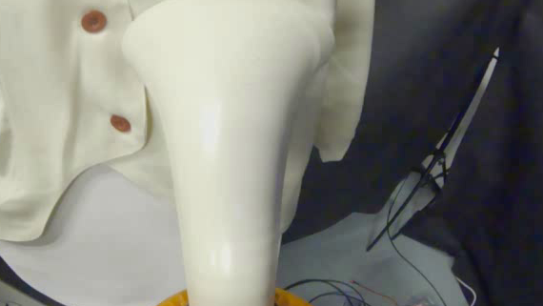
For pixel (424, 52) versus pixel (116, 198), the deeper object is pixel (424, 52).
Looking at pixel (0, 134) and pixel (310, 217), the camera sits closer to pixel (0, 134).
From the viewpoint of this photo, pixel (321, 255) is 1096 mm away.
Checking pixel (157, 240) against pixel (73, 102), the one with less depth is pixel (73, 102).
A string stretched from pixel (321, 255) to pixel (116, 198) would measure 1011 mm.
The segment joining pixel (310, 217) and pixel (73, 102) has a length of 967 mm.
